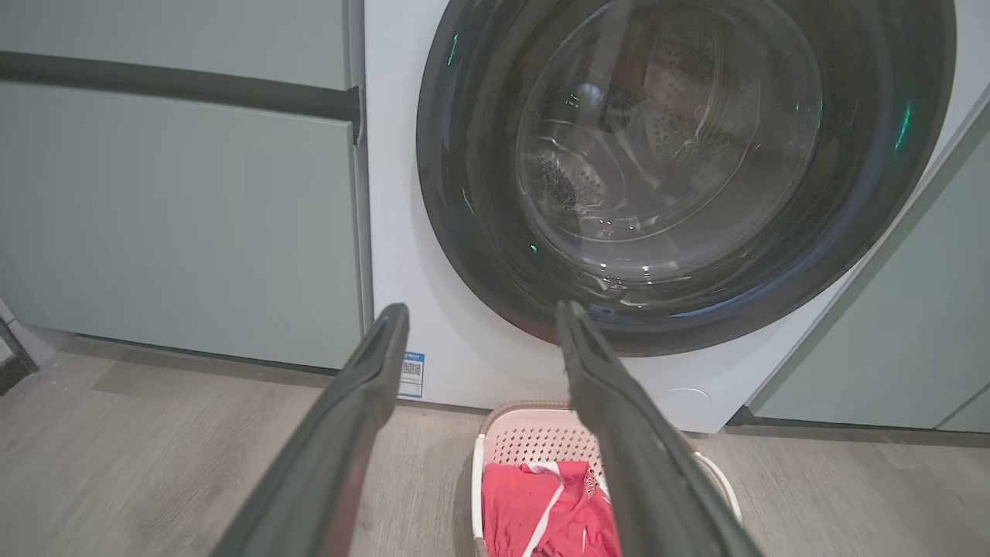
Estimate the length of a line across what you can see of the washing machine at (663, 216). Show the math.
True span ≈ 56.1 cm
Endpoints: (370, 216), (896, 216)
Apparent span = 896 - 370 = 526 px
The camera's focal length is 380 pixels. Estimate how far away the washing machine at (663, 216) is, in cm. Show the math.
Distance from the camera = focal length × true span / apparent span = 380 × 56.1 / 526 = 40.5 cm
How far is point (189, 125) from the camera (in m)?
0.393
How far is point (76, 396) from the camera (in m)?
0.611
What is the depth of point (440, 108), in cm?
34.8
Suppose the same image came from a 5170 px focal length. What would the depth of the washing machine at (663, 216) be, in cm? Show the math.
Distance from the camera = focal length × true span / apparent span = 5170 × 56.1 / 526 = 551.4 cm
